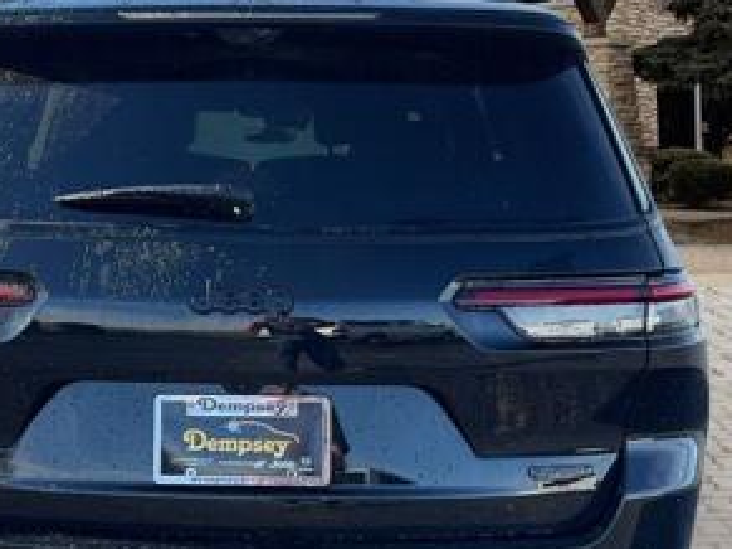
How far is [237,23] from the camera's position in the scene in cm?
331

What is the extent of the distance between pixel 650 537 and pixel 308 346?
84cm

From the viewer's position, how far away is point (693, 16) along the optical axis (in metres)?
21.4

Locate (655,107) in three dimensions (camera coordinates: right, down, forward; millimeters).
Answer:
(5647, -3278, 30512)

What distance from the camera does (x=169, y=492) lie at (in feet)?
10.0

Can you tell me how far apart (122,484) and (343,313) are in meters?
0.56

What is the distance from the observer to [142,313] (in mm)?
3043

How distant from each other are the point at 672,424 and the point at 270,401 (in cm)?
87

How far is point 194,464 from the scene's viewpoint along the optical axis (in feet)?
10.1

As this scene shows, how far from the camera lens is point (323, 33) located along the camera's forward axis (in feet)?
11.0

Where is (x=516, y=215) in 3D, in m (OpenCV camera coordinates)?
(0.31, -0.12, 3.20)

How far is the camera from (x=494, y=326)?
310 centimetres

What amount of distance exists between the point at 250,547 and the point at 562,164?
1.05 metres

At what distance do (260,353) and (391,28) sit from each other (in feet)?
2.66

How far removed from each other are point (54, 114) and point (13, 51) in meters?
0.21

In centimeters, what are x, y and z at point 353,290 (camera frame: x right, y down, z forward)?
(-3, 3, 306)

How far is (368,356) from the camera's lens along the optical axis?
3.07m

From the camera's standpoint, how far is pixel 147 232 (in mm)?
3099
